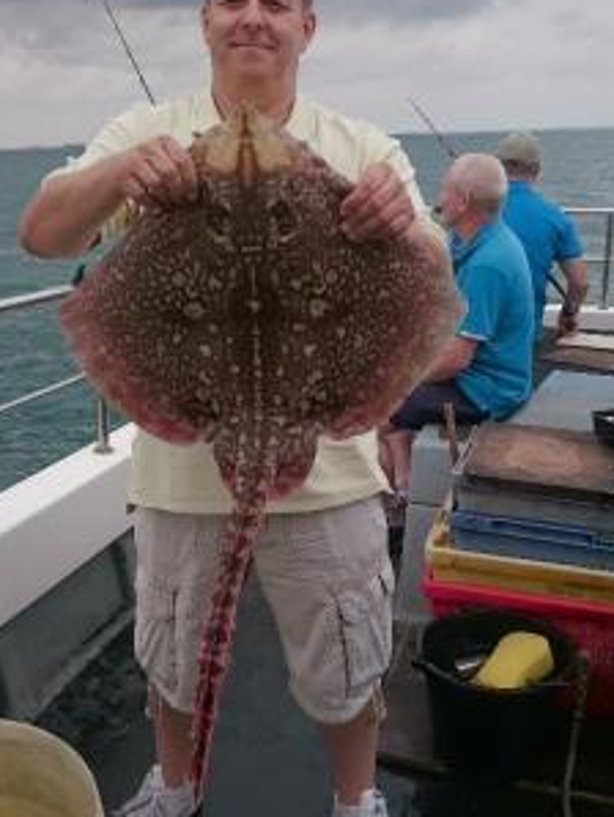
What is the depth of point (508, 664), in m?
3.018
